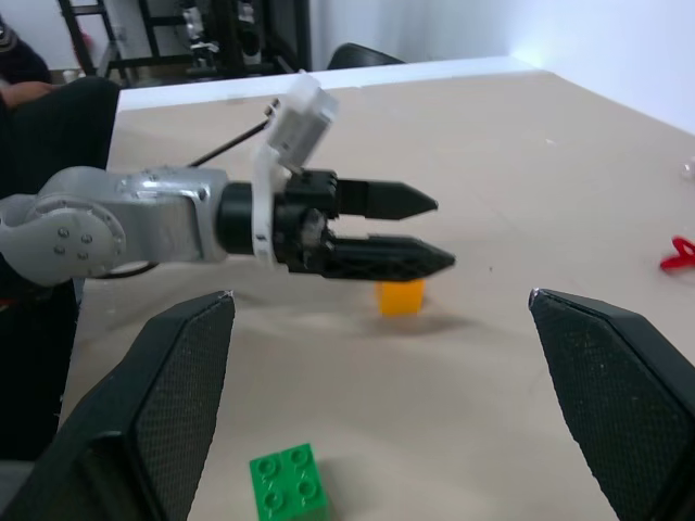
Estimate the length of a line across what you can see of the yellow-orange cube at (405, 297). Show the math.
Actual span ≈ 3.2 cm
Edges: (378, 299), (422, 296)
Apparent span = √((422 − 378)² + (299 − 296)²) = 44 px
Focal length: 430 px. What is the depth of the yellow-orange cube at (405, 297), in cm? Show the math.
Depth = focal length × actual span / apparent span = 430 × 3.2 / 44 = 31.3 cm
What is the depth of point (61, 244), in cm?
24.2
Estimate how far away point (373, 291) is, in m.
0.338
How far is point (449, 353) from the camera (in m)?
0.292
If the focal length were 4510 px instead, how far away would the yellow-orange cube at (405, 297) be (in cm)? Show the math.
Depth = focal length × actual span / apparent span = 4510 × 3.2 / 44 = 328.0 cm
